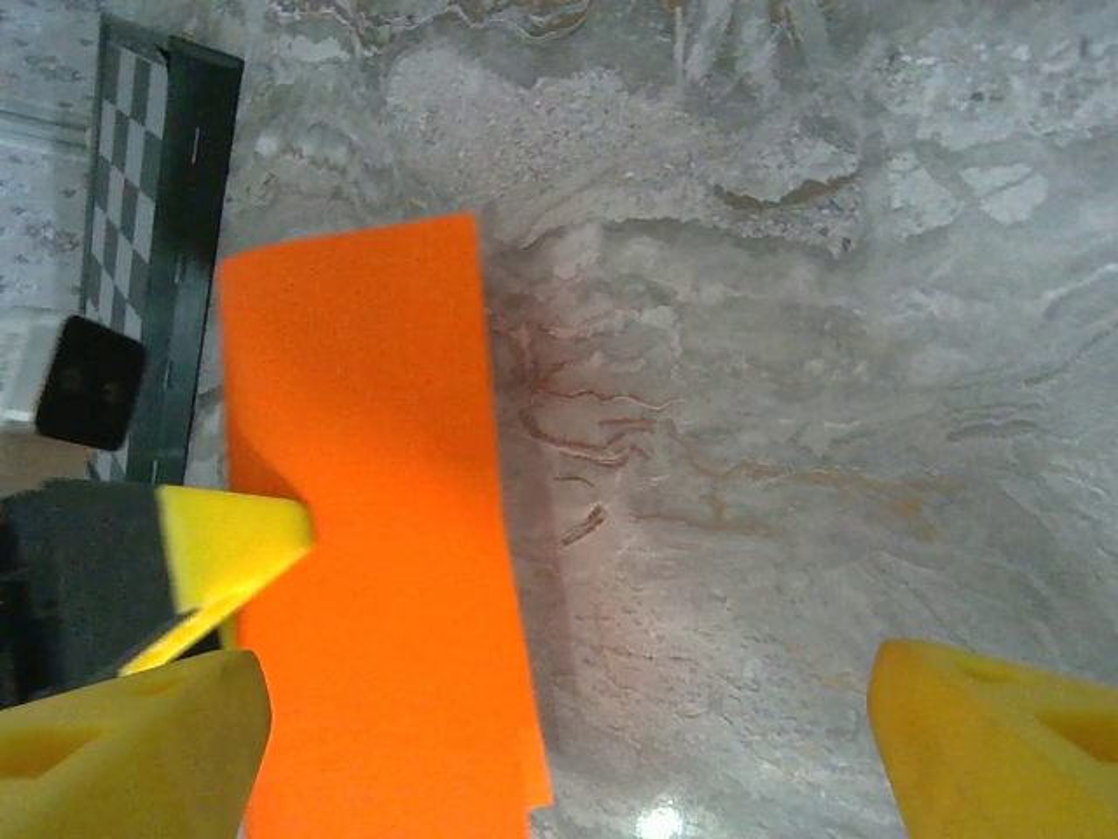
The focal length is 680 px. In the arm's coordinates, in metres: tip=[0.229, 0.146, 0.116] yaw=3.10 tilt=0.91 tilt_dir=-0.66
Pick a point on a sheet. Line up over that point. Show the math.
Sheet: pixel (376, 525)
Going straight down, the gripper lands at: (873, 573)
Gap right in the picture ≈ -0.120 m
Gap up in the picture ≈ 0.010 m
Picture right, in the arm's axes = (cos(yaw), sin(yaw)) = (cos(3.10), sin(3.10)) = (-0.999, 0.042)
Picture up, in the arm's axes = (-sin(yaw), cos(yaw)) = (-0.042, -0.999)
Move = gap right * picture right + gap up * picture up = -0.120 * (-0.999, 0.042) + 0.010 * (-0.042, -0.999) = (0.119, -0.015) m
Goal = tip + move = (0.229, 0.146) + (0.119, -0.015) = (0.348, 0.131) m
Length of the move = sqrt(0.119^2 + (-0.015)^2) = 0.120 m
Lined up before the move (within 0.02 m)? 0.120 >= 0.02, so no
